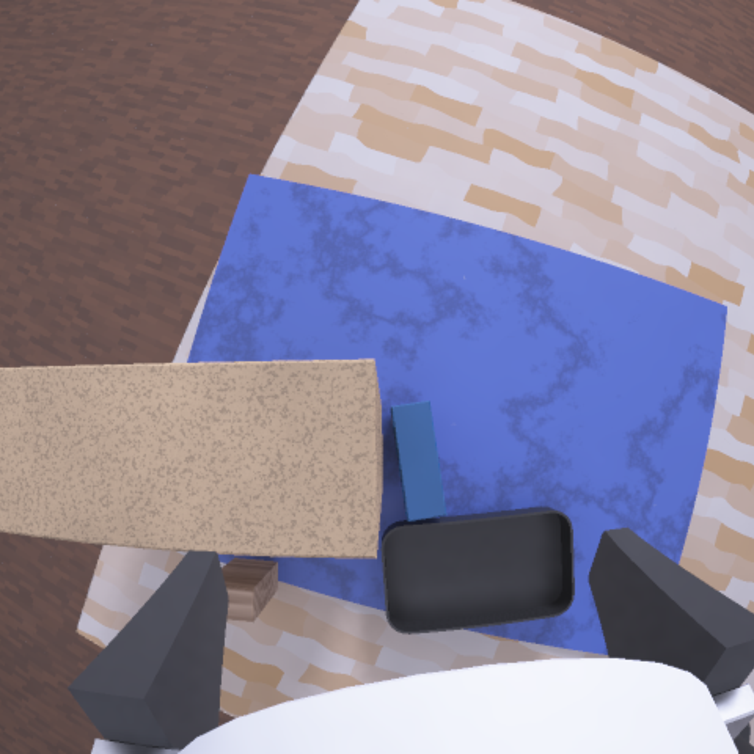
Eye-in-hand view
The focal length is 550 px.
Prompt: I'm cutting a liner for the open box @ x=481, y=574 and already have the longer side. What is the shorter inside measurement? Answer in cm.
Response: 6.7

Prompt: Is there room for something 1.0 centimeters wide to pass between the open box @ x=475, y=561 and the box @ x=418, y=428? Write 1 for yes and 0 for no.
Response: 0

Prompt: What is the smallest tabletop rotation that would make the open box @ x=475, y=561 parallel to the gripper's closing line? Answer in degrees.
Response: 2

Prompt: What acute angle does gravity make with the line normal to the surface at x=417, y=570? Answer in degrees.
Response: 0

